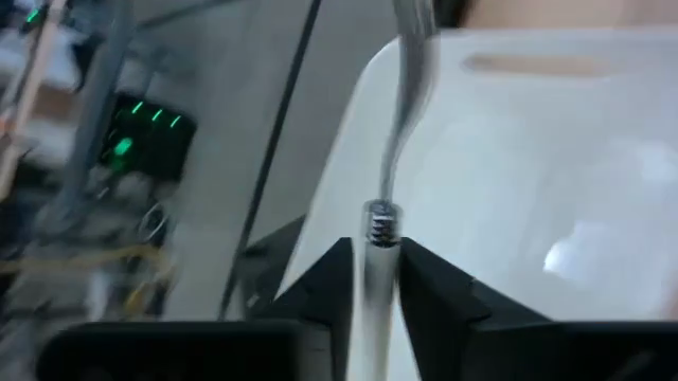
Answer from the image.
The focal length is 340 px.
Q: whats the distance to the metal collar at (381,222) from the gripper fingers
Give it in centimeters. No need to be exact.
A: Approximately 2 cm.
